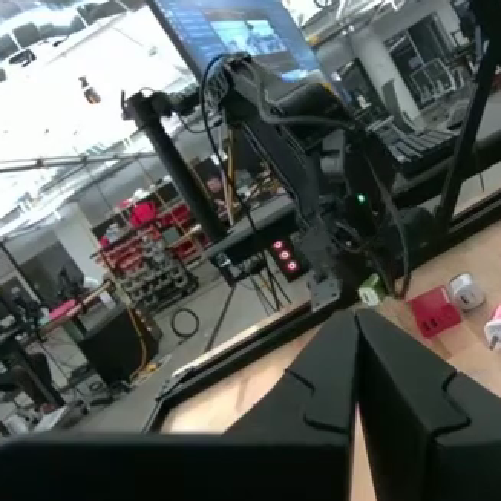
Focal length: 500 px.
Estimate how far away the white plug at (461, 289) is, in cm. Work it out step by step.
True size ≈ 4.0 cm
Edge pixels: (453, 278), (476, 307)
Size in pixels = √((476 - 453)² + (307 - 278)²) = 37 px
Distance from the camera = focal length · true size / size in pixels = 500 · 4.0 / 37 = 54.1 cm
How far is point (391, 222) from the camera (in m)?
0.553
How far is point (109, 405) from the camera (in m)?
4.451
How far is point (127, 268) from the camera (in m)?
5.222
